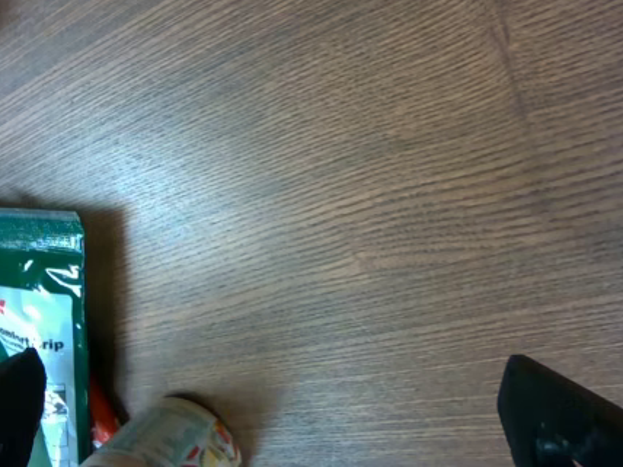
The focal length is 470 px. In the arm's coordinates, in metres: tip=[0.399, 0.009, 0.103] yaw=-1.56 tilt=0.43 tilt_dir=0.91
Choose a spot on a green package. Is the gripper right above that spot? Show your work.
Green package: at (0, 255)
Where the gripper would land: (364, 245)
Error right in the picture ≈ -0.185 m
Error up in the picture ≈ -0.017 m
Picture right, in the arm's axes = (cos(yaw), sin(yaw)) = (cos(-1.56), sin(-1.56)) = (0.011, -1.000)
Picture up, in the arm's axes = (-sin(yaw), cos(yaw)) = (1.000, 0.011)
Move = error right × picture right + error up × picture up = -0.185 × (0.011, -1.000) + (-0.017) × (1.000, 0.011) = (-0.019, 0.185) m
New position = tip + move = (0.399, 0.009) + (-0.019, 0.185) = (0.380, 0.194) m
Length of the move = √((-0.019)² + 0.185²) = 0.186 m
Lined up (within 0.02 m)? 0.186 ≥ 0.02, so no
